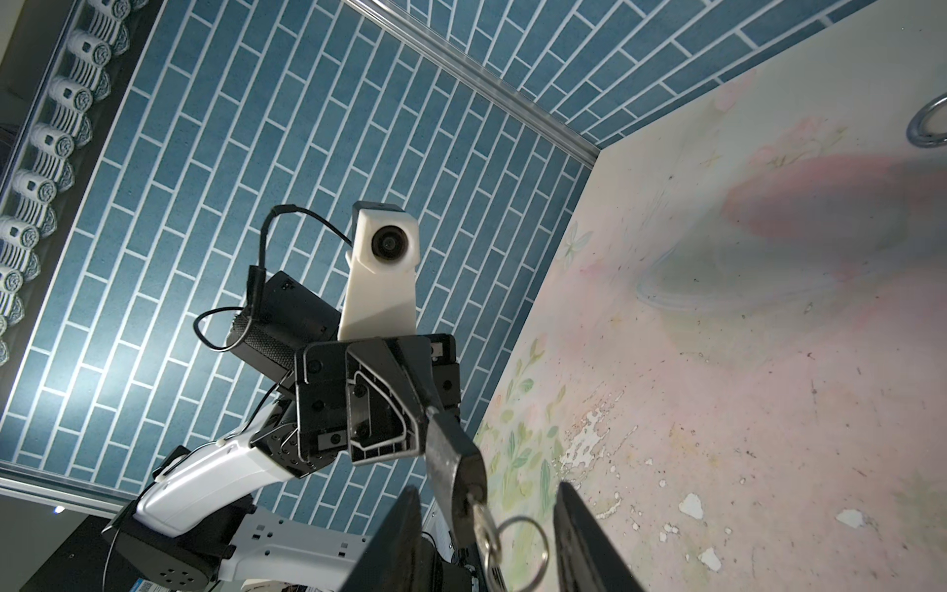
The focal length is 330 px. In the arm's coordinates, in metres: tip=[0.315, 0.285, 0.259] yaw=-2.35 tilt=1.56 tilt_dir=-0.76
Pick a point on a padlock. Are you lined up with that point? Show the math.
Padlock: at (454, 462)
Going straight down, the gripper lands: below the image
Error right in the image ≈ -0.009 m
Error up in the image ≈ 0.018 m
Image right, in the arm's axes = (cos(yaw), sin(yaw)) = (cos(-2.35), sin(-2.35)) = (-0.703, -0.711)
Image up, in the arm's axes = (-sin(yaw), cos(yaw)) = (0.711, -0.703)
Move = error right · image right + error up · image up = -0.009 · (-0.703, -0.711) + 0.018 · (0.711, -0.703) = (0.019, -0.006) m
Target = tip + move = (0.315, 0.285) + (0.019, -0.006) = (0.334, 0.279) m
Length of the move = √(0.019² + (-0.006)²) = 0.01992 m
Lined up (within 0.02 m)? 0.01992 < 0.02, so yes
